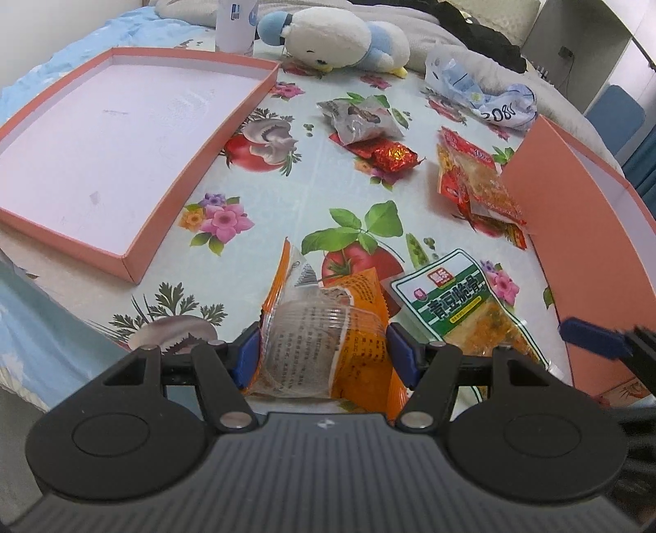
What depth would a depth sensor at the camera report for the green-labelled pea crisp packet at (463, 308)?
8.7 in

What depth would a depth sensor at the camera report for the red foil sweet at (393, 156)?
12.2 in

What depth would a depth sensor at the camera report for the red spicy strip packets at (475, 184)?
13.0 in

What depth would a depth sensor at the camera report for the flowered tablecloth at (262, 204)?
9.9 in

What depth would a depth sensor at the camera report for point (279, 21)?
14.6 in

What depth would a depth sensor at the camera report for the grey wrapper at (361, 119)?
13.0 in

Does the shallow pink lid at (122, 151) fall at a range of less than 20 in from the camera?
yes

